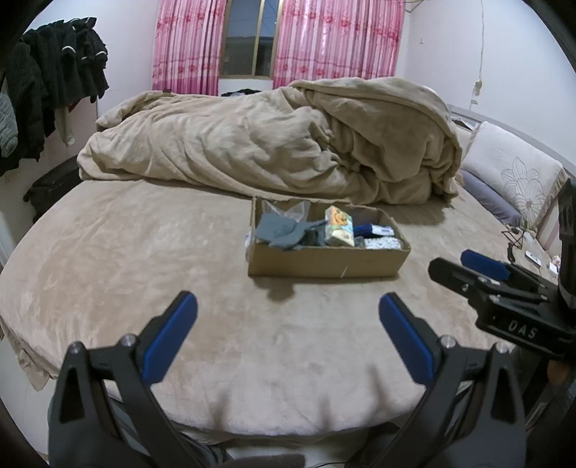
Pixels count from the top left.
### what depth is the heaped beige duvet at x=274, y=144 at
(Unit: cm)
45.5 cm

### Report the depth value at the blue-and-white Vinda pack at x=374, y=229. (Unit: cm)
35.4 cm

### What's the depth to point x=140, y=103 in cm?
57.5 cm

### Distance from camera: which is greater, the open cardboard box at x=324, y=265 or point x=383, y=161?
point x=383, y=161

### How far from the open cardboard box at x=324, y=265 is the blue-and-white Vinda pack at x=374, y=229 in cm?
11.6 cm

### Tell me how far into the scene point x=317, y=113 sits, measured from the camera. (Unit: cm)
49.3 cm

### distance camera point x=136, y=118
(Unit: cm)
49.9 cm

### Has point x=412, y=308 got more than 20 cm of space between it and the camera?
yes

